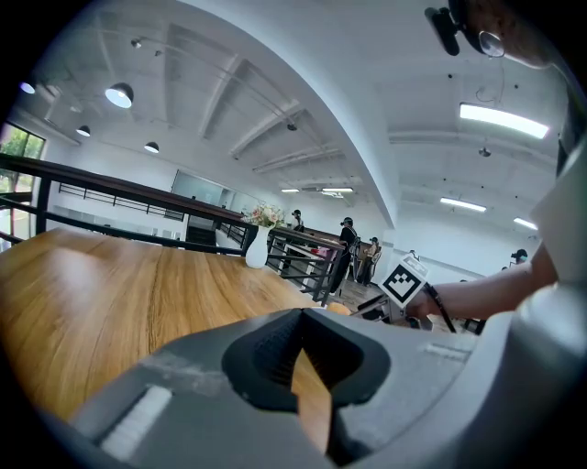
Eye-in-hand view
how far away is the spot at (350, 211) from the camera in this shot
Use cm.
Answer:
Looks like 506.5 cm.
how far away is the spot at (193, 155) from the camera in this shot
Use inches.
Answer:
It's roughly 165.1 in from the lens.
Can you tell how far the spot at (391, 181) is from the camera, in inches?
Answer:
112.9 in from the camera.
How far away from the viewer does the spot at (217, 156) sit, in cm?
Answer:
Somewhere near 482.7 cm.
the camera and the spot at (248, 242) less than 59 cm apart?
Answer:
No.
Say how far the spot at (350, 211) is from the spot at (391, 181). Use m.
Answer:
Estimated: 2.238 m.
